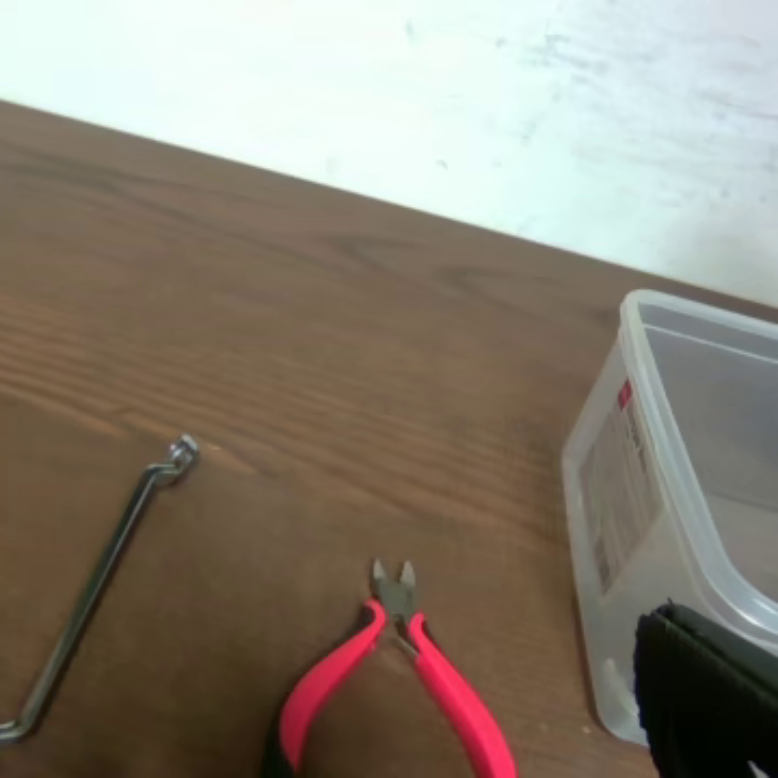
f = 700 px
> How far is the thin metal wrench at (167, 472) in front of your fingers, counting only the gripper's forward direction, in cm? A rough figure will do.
Roughly 20 centimetres.
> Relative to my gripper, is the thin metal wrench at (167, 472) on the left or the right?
Left.
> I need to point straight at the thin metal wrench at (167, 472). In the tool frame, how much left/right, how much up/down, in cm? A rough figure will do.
6 centimetres left / 10 centimetres down.
